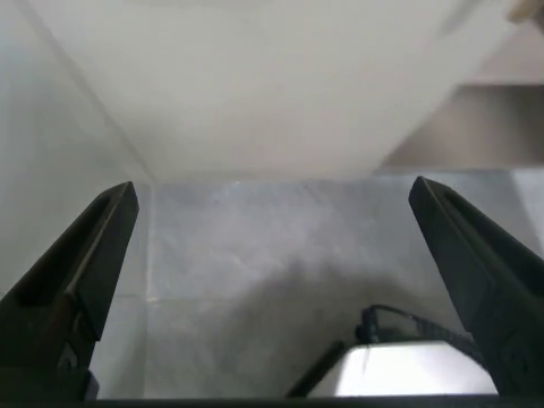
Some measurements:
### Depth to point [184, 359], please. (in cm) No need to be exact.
70 cm.

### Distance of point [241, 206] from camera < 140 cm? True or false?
True.

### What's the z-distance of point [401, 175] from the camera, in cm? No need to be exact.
82 cm.

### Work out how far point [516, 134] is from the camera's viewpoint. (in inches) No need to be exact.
29 in.

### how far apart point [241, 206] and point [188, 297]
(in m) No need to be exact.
0.21 m.

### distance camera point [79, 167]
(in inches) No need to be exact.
16 in.

